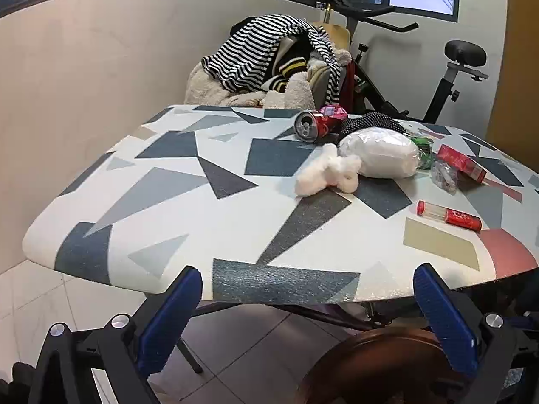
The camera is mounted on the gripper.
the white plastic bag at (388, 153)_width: 64 millimeters
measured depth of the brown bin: 338 millimeters
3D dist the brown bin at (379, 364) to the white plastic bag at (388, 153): 324 millimeters
